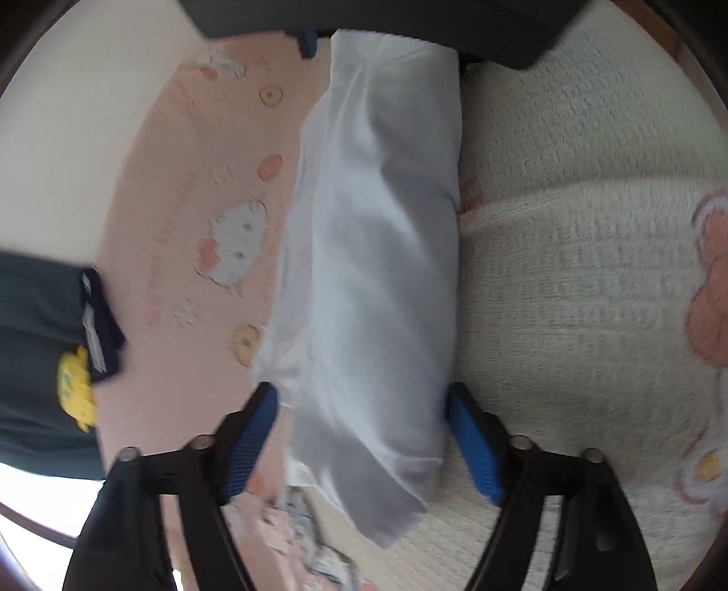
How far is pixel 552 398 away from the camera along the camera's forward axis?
0.097 meters

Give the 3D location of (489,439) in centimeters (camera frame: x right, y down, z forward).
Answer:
(4.1, 4.2, 7.6)

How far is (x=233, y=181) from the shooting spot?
50.7 cm

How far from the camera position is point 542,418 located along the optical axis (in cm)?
9.9

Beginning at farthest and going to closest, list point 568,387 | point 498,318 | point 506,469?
1. point 498,318
2. point 568,387
3. point 506,469

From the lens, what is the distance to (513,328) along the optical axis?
0.118 metres

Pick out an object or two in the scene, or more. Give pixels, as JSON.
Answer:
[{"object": "long folded white cotton garment", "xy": [373, 254]}]

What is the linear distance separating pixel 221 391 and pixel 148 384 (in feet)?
0.606

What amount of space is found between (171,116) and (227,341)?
59.9cm

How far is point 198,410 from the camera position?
480mm

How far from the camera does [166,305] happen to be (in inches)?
18.58

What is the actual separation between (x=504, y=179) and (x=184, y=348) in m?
0.578

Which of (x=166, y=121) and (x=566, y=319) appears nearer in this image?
(x=566, y=319)

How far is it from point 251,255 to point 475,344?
48.1cm

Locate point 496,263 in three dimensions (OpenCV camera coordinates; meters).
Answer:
(0.068, -0.023, 0.129)

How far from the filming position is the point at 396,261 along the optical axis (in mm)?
114

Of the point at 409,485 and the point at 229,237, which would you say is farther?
the point at 229,237

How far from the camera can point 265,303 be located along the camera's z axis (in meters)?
0.511
